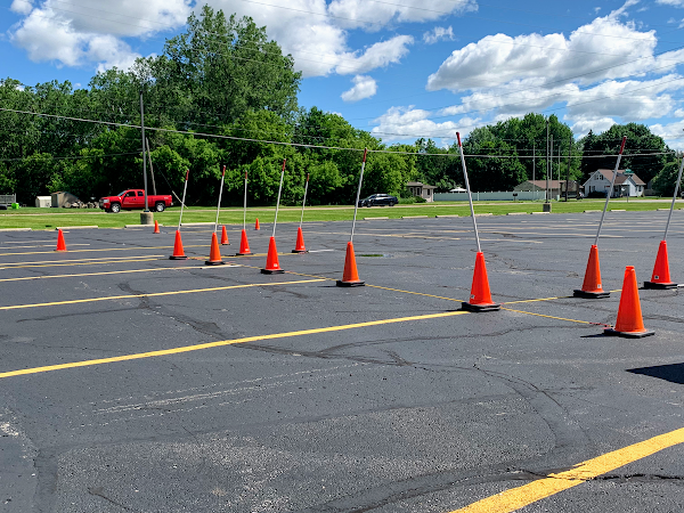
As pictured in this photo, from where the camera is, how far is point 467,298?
381 inches

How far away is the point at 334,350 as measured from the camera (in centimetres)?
654

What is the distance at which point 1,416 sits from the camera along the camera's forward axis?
468 centimetres

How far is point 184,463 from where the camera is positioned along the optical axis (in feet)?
12.6

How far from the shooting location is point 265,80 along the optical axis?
79206mm

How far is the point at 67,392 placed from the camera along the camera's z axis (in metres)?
5.26

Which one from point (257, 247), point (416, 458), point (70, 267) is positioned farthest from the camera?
point (257, 247)

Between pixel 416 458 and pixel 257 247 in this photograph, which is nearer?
pixel 416 458

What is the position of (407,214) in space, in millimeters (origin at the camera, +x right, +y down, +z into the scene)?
(4620, -2932, 46837)

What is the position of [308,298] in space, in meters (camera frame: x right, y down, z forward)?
(-0.49, 0.61, 9.75)

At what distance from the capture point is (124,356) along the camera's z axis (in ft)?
21.1

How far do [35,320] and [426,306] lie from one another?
195 inches

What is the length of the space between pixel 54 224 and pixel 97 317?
2765cm

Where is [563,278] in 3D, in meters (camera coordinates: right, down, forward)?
(3.88, 0.39, 11.61)

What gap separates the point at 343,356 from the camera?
20.7ft

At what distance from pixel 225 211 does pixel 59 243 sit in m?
34.6

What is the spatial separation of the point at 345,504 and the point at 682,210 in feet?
174

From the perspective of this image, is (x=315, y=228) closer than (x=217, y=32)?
Yes

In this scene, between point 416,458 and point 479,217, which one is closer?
point 416,458

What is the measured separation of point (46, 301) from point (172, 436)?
620 centimetres

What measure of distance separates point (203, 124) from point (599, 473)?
7497cm

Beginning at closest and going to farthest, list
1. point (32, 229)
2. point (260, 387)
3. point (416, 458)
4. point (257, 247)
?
point (416, 458) → point (260, 387) → point (257, 247) → point (32, 229)

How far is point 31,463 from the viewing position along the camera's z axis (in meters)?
3.85
